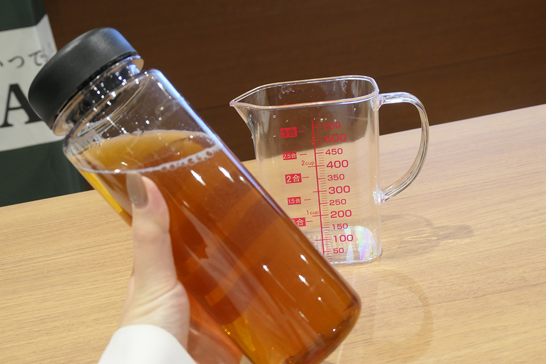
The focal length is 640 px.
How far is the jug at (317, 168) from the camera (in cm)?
49.4
